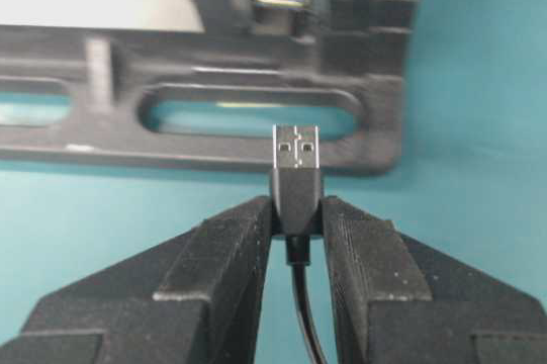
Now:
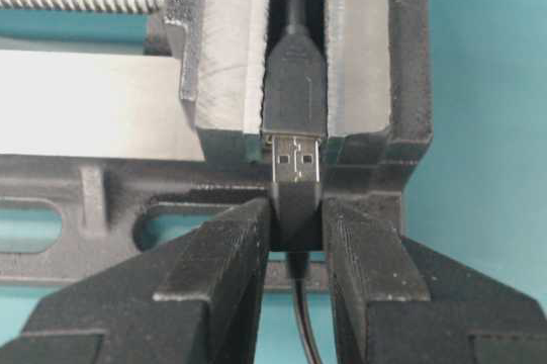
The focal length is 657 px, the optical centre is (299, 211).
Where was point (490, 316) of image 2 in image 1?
on the gripper
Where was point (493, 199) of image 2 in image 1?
[503, 91]
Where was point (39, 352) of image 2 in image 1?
on the gripper
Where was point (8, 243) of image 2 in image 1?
[26, 125]
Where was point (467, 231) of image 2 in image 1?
[474, 119]
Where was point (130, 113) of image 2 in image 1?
out of view
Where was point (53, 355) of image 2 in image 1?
on the gripper
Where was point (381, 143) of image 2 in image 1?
out of view
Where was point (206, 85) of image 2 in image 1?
out of view
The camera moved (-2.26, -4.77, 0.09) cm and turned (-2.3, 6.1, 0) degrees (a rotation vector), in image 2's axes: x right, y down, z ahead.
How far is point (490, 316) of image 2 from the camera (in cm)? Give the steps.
Match in image 1: it moves with the camera, so can't triangulate
Depth ≈ 8.8 cm
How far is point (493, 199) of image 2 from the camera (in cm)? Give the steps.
Match in image 1: (503, 91)
Lens distortion: small
With the camera's turn undone = (503, 91) rotated by (2.3, -6.1, 0) degrees = (430, 67)
Parallax in y = 67 − 199 = -132 px
Pixels from centre = 67 − 211 = -144 px
Depth = (focal length × move down − pixels from centre × move ahead) / parallax = (657 × (-4.77) − (-144) × 0.09) / (-132) = (-3133.89 − (-12.96)) / (-132) = -3120.93 / (-132) = 23.6 cm
